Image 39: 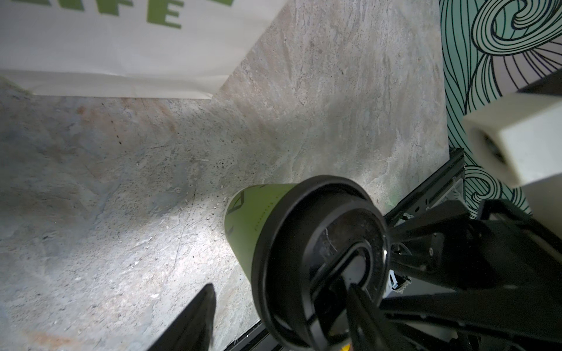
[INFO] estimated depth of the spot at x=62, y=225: 132mm.
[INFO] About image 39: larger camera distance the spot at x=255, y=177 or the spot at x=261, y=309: The spot at x=255, y=177.
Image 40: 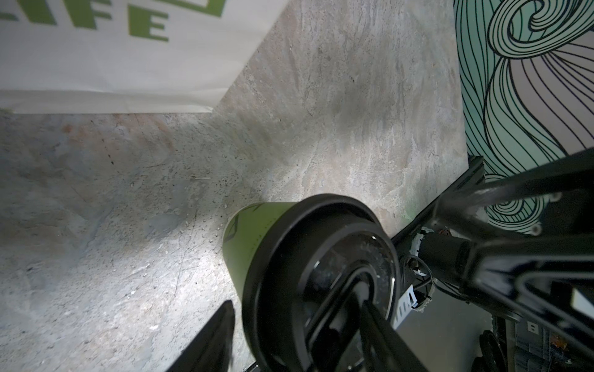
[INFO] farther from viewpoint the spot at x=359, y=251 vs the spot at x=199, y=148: The spot at x=199, y=148.
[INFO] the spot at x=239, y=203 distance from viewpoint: 188mm.
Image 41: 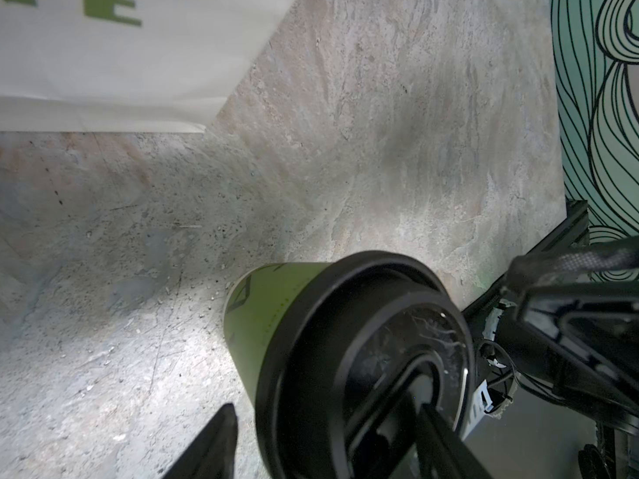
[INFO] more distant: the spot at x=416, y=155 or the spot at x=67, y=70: The spot at x=416, y=155.
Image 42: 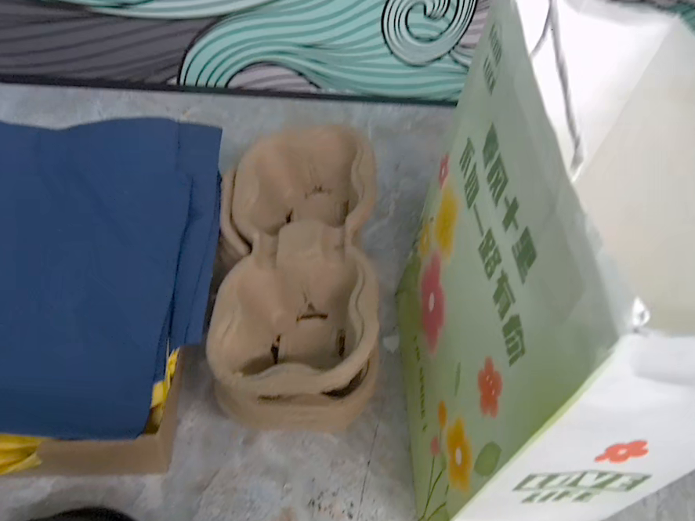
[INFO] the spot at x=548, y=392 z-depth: 202mm.
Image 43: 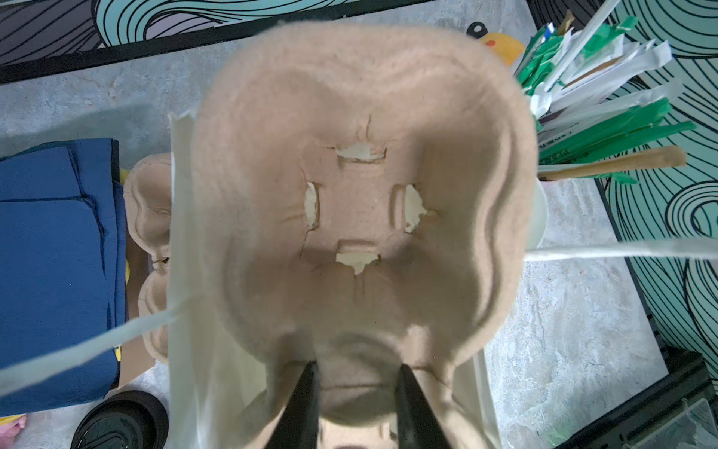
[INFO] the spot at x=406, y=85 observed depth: 72mm.
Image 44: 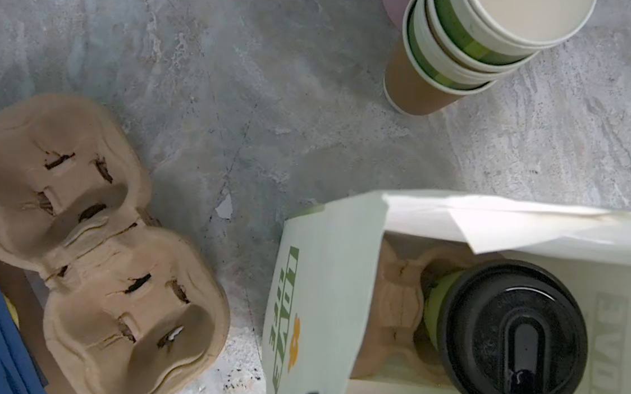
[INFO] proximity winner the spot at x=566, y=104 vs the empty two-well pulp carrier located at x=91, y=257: The empty two-well pulp carrier located at x=91, y=257.
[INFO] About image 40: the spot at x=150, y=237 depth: 155mm.
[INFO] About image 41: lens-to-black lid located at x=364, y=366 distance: 84mm.
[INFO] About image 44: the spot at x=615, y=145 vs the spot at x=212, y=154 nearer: The spot at x=212, y=154.
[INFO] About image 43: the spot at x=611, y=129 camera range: 222mm.
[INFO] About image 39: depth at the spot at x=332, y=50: 243mm.
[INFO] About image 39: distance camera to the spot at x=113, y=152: 143mm.
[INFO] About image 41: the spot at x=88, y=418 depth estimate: 147mm.
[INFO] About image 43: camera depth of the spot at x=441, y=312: 94mm.
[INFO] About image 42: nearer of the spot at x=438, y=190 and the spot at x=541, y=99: The spot at x=541, y=99.
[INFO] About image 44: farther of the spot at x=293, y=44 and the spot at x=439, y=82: The spot at x=293, y=44.
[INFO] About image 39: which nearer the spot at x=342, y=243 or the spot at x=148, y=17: The spot at x=148, y=17.
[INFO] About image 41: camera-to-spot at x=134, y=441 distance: 158mm.
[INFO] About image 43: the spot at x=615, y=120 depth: 220mm.
